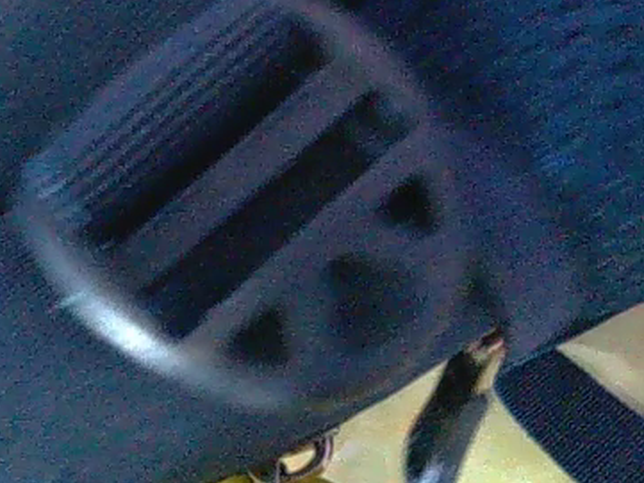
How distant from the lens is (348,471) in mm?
214

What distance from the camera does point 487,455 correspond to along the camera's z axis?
20.0 centimetres

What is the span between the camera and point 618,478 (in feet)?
0.593

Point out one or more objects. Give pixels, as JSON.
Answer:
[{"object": "black buckle", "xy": [247, 198]}, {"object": "metal zip ring", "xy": [297, 466]}]

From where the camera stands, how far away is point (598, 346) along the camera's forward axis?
0.648ft

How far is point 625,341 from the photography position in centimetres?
19.5

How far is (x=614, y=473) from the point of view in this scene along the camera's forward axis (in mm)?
181
